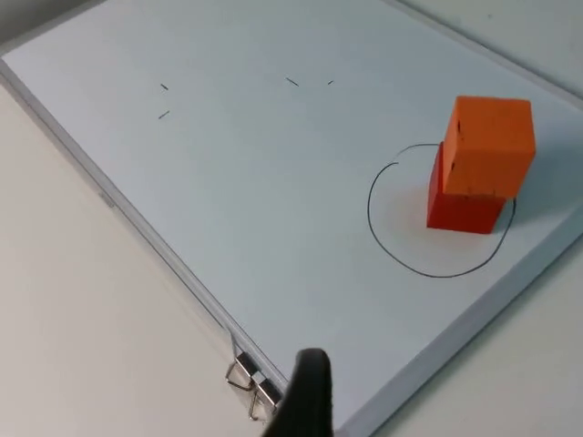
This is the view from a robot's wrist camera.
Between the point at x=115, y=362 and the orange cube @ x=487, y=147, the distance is 306 mm.
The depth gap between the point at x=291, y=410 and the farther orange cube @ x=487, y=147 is 284 mm.
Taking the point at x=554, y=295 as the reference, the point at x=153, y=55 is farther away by 191 mm.
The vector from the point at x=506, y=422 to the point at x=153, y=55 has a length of 494 mm.
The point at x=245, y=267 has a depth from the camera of 449 mm.
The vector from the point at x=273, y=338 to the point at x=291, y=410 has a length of 330 mm.
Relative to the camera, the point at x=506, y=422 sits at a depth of 371 mm.
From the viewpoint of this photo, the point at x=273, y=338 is 412 mm away.
